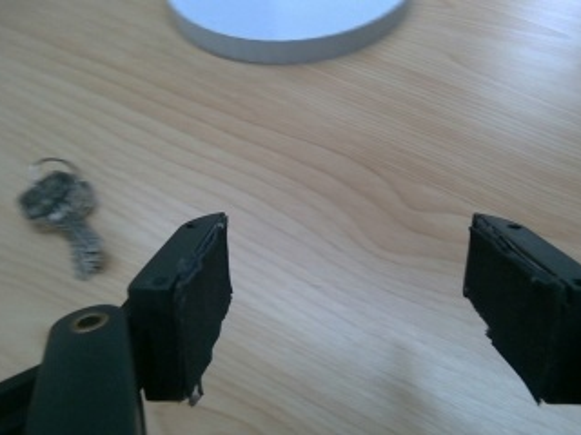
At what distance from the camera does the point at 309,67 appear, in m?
Roughly 0.230 m from the viewpoint.
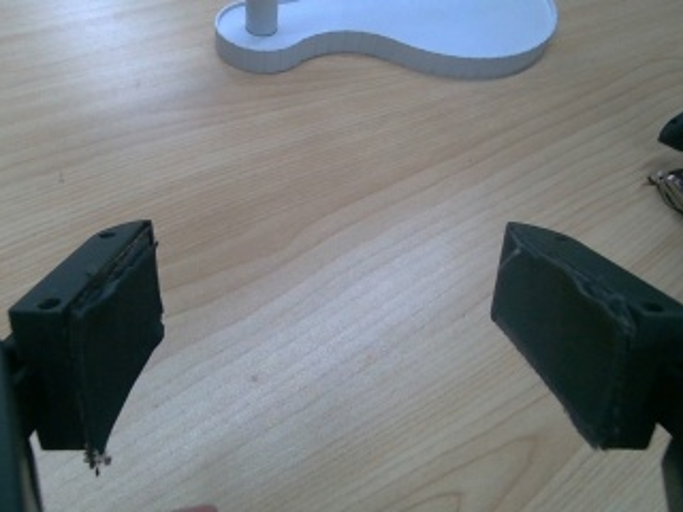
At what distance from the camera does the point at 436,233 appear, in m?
Roughly 0.236 m from the viewpoint.
